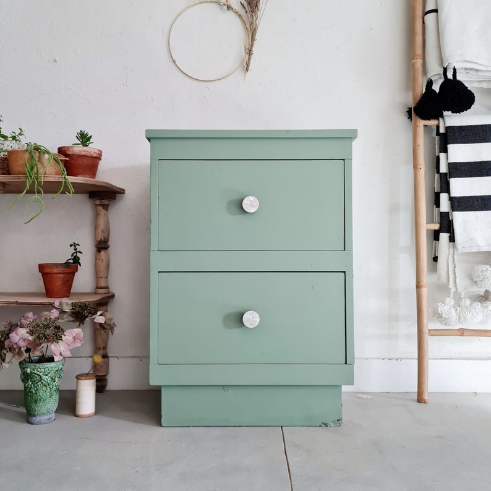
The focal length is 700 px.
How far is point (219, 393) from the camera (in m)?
1.509
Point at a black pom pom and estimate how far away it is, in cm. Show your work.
Location: (455, 94)
Edge pixels: (443, 68), (464, 111)
Size in the image = √((464 - 443)² + (111 - 68)²) = 48 px
Real size ≈ 11.1 cm
Distance from the camera = focal length · real size / size in the image = 700 · 11.1 / 48 = 161.9 cm
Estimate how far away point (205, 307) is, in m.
1.497
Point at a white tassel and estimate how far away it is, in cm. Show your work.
Location: (445, 313)
Edge pixels: (440, 303), (452, 326)
Size in the image = √((452 - 440)² + (326 - 303)²) = 26 px
Real size ≈ 6.2 cm
Distance from the camera = focal length · real size / size in the image = 700 · 6.2 / 26 = 166.9 cm
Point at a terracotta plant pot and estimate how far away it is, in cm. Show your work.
Location: (21, 165)
Edge pixels: (8, 161), (64, 164)
Size in the image = √((64 - 8)² + (164 - 161)²) = 56 px
Real size ≈ 12.7 cm
Distance from the camera = focal length · real size / size in the image = 700 · 12.7 / 56 = 158.8 cm
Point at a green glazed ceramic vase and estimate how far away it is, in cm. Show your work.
Location: (41, 388)
Edge pixels: (39, 423), (40, 357)
Size in the image = √((40 - 39)² + (423 - 357)²) = 66 px
Real size ≈ 14.5 cm
Distance from the camera = focal length · real size / size in the image = 700 · 14.5 / 66 = 153.8 cm
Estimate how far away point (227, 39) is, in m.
1.797
